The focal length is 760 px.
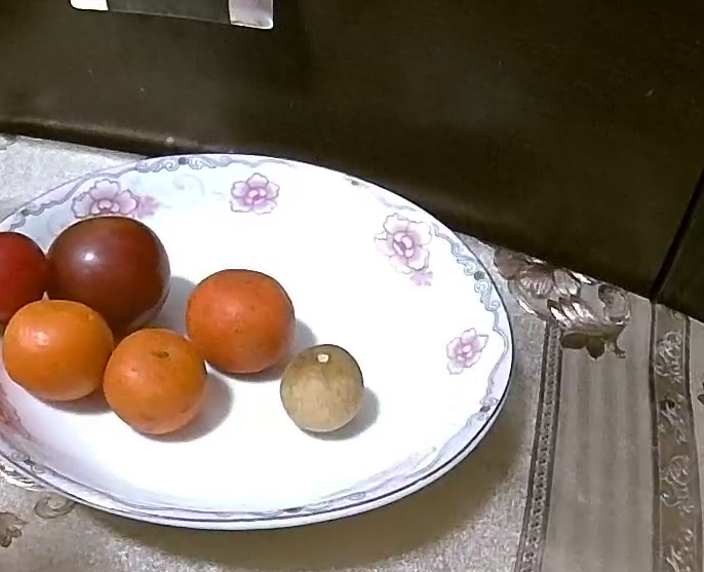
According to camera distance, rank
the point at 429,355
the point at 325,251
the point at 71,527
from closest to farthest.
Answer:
the point at 71,527, the point at 429,355, the point at 325,251

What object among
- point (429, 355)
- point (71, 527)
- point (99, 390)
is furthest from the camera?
point (429, 355)

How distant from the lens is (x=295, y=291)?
0.28m

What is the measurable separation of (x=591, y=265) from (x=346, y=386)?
162mm

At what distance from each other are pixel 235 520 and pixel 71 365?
0.08m

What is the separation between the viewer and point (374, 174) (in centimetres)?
33.8

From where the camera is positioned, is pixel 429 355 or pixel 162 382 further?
pixel 429 355

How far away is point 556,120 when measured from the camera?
0.998 ft

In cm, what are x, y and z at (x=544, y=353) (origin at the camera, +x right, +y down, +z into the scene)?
(7.6, 2.3, 29.3)

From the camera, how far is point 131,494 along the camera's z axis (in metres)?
0.20

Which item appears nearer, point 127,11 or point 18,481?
point 18,481

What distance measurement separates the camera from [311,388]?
221 mm

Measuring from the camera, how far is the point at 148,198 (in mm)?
299

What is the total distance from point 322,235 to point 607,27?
144mm

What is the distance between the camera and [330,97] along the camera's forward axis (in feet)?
1.06

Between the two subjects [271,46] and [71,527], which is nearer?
[71,527]

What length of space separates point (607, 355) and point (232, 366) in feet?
0.51

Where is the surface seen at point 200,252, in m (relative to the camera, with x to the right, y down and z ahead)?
(-0.058, -0.014, 0.294)

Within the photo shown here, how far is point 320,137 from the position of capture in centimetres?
33.4

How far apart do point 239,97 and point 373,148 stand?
0.06 meters

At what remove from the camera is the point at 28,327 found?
0.692 feet

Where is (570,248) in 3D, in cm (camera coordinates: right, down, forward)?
(9.7, -2.1, 33.2)

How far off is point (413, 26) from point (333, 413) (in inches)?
6.52
